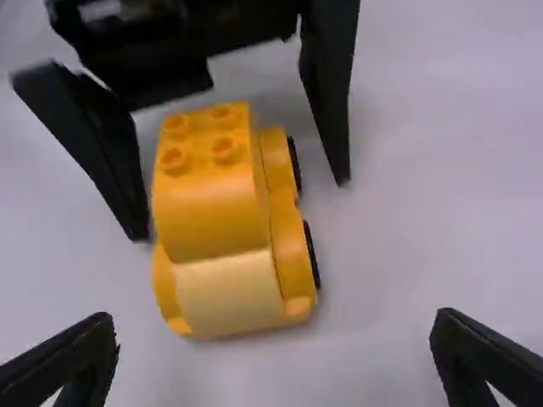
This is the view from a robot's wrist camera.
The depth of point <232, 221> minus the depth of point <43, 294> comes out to -6 cm.
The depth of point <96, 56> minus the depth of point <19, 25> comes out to -23 cm.
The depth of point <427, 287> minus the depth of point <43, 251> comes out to -5 cm.
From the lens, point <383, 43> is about 23 cm away.
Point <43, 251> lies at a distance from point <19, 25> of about 35 cm.
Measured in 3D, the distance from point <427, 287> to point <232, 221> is 8 cm.
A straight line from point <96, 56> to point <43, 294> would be 12 cm long.
